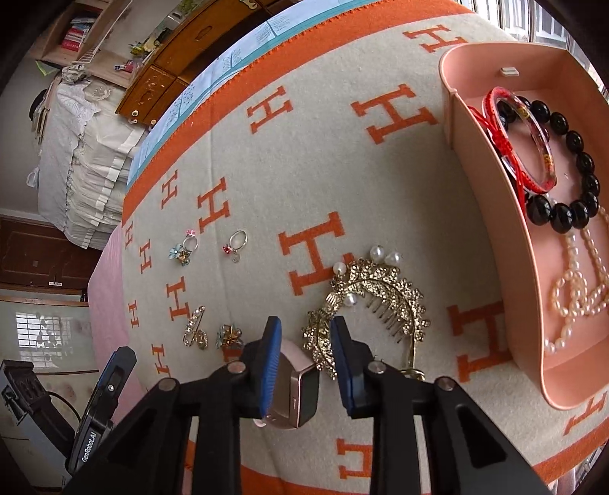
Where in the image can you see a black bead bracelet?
(575, 183)

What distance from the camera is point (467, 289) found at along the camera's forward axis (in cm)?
9.9

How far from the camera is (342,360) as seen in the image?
8.9cm

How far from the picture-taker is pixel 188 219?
22.5 centimetres

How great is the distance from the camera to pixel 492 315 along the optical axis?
0.090m

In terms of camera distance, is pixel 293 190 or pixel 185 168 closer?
pixel 293 190

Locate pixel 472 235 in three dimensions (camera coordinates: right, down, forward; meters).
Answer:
(0.089, -0.014, 0.099)

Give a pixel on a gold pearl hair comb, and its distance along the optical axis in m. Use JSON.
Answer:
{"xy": [375, 295], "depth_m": 0.124}

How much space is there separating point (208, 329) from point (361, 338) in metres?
0.141

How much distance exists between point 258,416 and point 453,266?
0.113 m

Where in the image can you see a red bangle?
(525, 152)

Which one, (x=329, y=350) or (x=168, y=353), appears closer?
(x=329, y=350)

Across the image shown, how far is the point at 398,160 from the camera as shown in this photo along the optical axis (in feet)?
0.401

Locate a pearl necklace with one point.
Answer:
[579, 289]

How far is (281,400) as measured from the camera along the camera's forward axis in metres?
0.132

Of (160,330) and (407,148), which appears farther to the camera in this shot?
(160,330)

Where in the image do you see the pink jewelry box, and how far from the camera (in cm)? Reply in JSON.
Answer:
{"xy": [491, 213], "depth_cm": 8.2}

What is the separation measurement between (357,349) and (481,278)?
0.245 feet

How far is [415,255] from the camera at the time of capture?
4.54 inches

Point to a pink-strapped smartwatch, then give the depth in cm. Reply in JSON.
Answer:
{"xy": [295, 392], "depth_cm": 11.9}

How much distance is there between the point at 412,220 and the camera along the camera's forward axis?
0.385 feet

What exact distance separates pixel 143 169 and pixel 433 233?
1.566ft

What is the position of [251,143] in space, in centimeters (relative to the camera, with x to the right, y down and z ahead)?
(-4.9, -10.7, 18.6)
